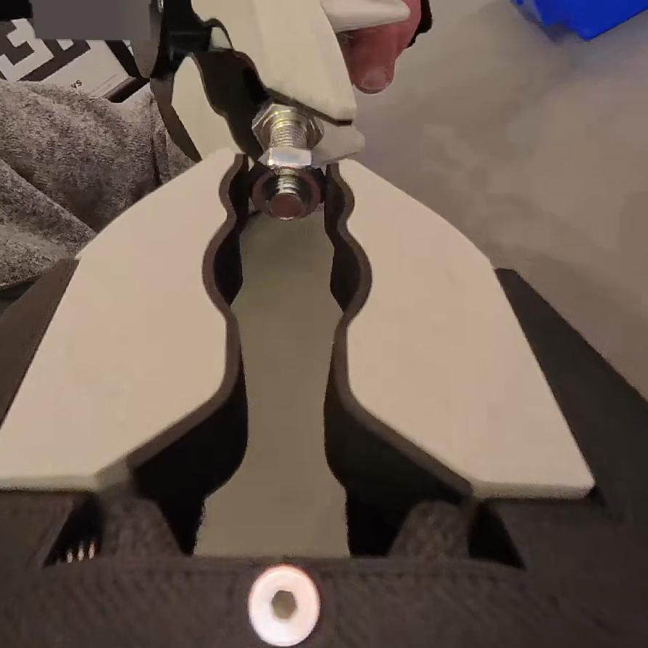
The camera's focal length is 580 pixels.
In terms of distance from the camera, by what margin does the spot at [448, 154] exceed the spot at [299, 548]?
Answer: 12.6 cm
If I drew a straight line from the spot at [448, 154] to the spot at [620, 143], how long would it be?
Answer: 10.7 cm
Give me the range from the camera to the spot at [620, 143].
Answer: 27.7 cm
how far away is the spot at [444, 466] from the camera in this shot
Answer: 7.1 cm
